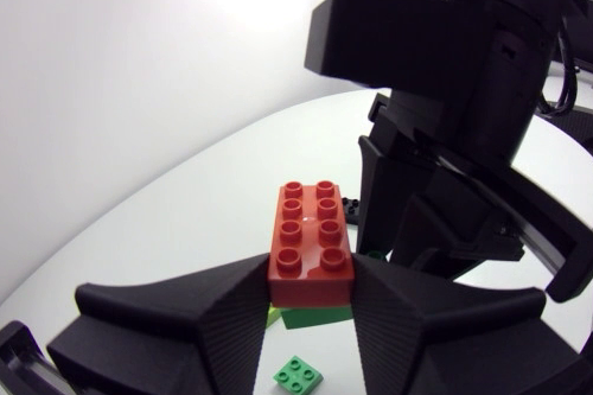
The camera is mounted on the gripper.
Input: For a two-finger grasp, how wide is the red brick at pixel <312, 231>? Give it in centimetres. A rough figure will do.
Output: 3
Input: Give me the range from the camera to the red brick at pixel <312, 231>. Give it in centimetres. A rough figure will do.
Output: 11
